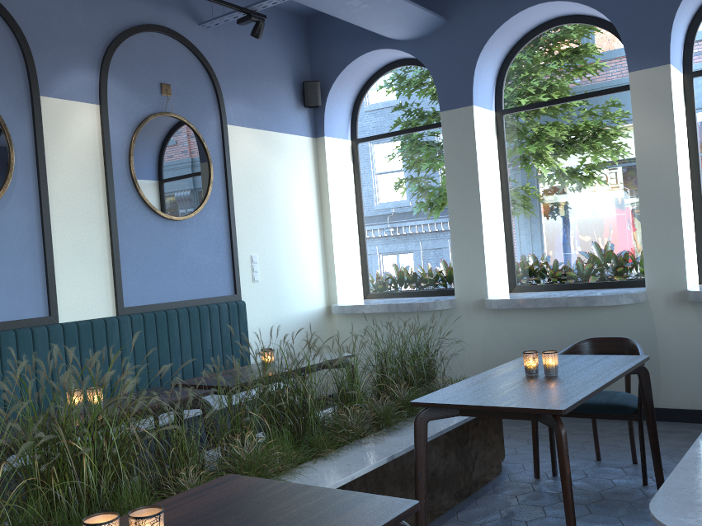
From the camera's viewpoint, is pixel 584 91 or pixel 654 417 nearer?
pixel 654 417

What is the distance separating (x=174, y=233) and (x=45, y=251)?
116cm

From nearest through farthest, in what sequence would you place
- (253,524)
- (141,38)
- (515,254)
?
(253,524)
(141,38)
(515,254)

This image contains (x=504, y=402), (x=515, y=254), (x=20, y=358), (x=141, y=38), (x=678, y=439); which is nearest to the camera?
(x=504, y=402)

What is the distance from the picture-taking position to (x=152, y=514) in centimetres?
167

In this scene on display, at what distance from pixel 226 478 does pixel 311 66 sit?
5749 mm

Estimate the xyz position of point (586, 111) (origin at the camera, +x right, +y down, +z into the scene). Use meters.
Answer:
(2.03, -1.30, 6.36)

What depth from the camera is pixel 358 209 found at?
25.3ft

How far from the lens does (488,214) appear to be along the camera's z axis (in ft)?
21.4

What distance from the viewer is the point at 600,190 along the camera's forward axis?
6.33 meters

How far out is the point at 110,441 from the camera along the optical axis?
9.33ft

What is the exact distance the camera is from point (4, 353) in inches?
175

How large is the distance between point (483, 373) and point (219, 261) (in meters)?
2.95

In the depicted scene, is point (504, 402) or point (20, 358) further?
point (20, 358)

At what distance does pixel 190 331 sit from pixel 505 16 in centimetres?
370

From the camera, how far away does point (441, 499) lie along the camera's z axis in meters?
3.92

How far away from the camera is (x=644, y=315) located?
5692mm

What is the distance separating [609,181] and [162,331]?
390 centimetres

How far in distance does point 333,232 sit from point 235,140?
1.48 meters

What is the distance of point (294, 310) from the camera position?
6913mm

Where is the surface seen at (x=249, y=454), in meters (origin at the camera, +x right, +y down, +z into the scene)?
(-0.44, 0.84, 3.18)

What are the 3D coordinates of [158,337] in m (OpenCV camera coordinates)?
(-1.44, 0.56, 5.45)

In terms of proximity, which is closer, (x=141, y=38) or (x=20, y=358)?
(x=20, y=358)
